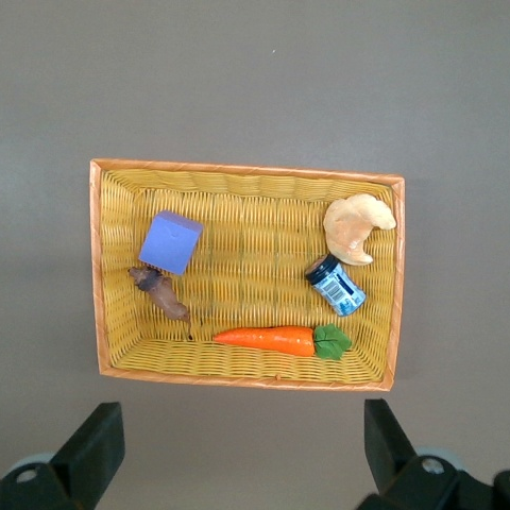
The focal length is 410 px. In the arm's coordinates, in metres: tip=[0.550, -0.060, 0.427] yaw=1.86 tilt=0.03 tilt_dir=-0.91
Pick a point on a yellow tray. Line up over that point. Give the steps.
Yellow tray: at (249, 172)
Spot straight below the gripper: (269, 261)
Gap right in the picture ~ -0.022 m
Gap up in the picture ~ 0.119 m
Picture right, in the arm's axes = (cos(yaw), sin(yaw)) = (cos(1.86), sin(1.86)) = (-0.285, 0.958)
Picture up, in the arm's axes = (-sin(yaw), cos(yaw)) = (-0.958, -0.285)
Move = gap right * picture right + gap up * picture up = -0.022 * (-0.285, 0.958) + 0.119 * (-0.958, -0.285) = (-0.108, -0.055) m
Goal = tip + move = (0.550, -0.060) + (-0.108, -0.055) = (0.442, -0.115) m
Distance to move = sqrt((-0.108)**2 + (-0.055)**2) = 0.121 m
Already lined up (within 0.02 m)? 0.121 >= 0.02, so no
